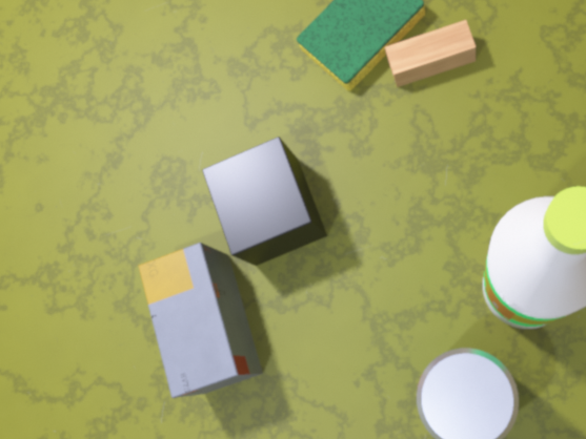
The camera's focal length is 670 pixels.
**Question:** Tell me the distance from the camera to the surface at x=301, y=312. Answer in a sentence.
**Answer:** The camera sees the surface at x=301, y=312 at a depth of 635mm.

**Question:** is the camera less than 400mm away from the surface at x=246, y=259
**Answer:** no

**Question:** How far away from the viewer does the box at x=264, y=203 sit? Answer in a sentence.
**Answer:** The estimated depth of the box at x=264, y=203 from the camera is 591mm.

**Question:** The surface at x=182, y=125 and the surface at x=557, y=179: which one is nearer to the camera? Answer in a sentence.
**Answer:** Out of the surface at x=182, y=125 and the surface at x=557, y=179, closest to the camera is the surface at x=557, y=179.

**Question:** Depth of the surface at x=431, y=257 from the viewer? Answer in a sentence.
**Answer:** Along the camera's viewing axis, the surface at x=431, y=257 is 614mm out.

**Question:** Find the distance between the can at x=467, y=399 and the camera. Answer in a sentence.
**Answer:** The camera sees the can at x=467, y=399 at a depth of 478mm.

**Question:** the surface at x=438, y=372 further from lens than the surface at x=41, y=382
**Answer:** no

